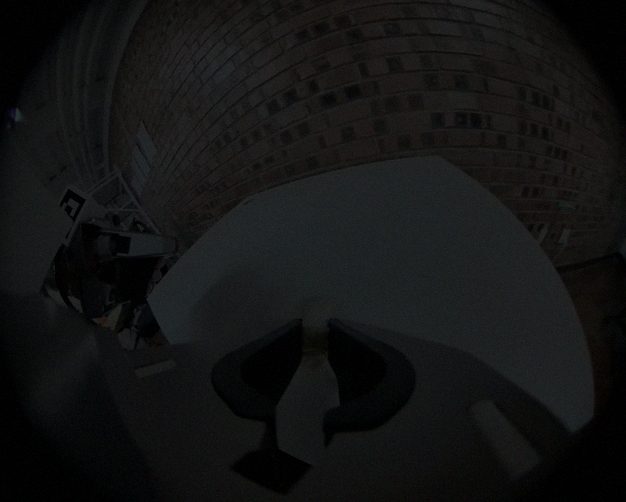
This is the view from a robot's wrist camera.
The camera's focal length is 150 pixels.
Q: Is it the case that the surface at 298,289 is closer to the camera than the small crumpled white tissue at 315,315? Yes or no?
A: no
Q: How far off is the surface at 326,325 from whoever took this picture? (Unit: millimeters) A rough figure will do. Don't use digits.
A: one hundred two millimetres
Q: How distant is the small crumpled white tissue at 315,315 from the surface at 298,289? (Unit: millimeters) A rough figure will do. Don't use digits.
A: seventy-three millimetres
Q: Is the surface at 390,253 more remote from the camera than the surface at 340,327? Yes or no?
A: yes
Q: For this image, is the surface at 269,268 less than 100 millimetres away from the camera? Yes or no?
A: no
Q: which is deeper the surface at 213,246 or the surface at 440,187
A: the surface at 213,246
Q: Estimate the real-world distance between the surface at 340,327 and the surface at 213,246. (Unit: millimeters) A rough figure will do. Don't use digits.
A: four hundred twenty-five millimetres
